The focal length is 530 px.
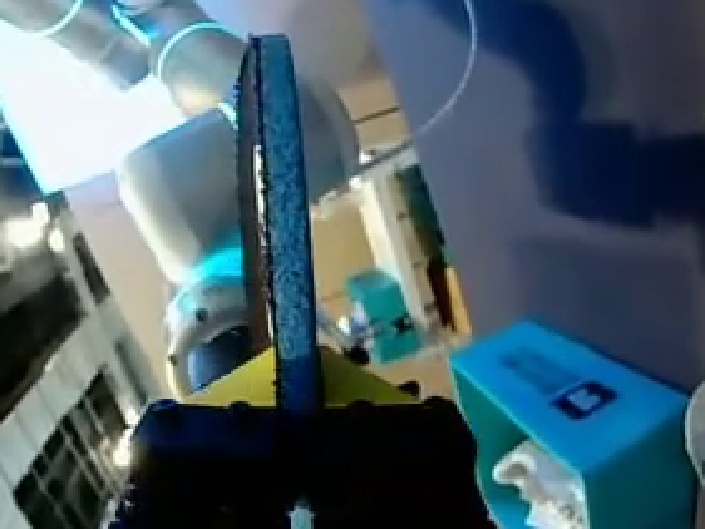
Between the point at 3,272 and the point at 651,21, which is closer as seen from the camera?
the point at 651,21

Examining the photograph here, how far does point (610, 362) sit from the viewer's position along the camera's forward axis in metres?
0.560

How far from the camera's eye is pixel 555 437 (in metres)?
0.479

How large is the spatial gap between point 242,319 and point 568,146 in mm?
377

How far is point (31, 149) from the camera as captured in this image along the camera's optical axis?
4.941ft

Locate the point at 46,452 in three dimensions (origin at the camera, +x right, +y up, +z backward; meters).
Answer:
(-3.593, -2.523, -5.476)

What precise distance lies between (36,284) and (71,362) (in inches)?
47.06

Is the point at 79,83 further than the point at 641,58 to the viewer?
Yes

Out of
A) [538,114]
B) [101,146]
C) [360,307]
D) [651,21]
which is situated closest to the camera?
[651,21]

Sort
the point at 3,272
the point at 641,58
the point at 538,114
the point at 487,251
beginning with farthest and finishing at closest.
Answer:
the point at 3,272 → the point at 487,251 → the point at 538,114 → the point at 641,58

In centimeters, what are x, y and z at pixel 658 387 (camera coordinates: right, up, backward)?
(31.2, -14.2, -47.4)

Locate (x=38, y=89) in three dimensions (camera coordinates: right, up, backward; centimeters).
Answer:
(-98.9, 51.3, -139.4)

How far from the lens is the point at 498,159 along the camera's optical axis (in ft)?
2.240

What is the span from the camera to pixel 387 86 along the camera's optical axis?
2090 mm

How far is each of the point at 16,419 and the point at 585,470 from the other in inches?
251.83

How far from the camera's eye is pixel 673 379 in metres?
0.456

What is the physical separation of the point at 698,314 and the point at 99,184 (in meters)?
2.117

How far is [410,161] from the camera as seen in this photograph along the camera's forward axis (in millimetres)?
1812

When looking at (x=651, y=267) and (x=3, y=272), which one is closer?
(x=651, y=267)

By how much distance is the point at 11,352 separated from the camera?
17.657ft

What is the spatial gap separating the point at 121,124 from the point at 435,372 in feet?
6.240

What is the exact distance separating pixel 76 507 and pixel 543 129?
7200 millimetres

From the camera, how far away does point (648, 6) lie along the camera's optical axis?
0.315 metres
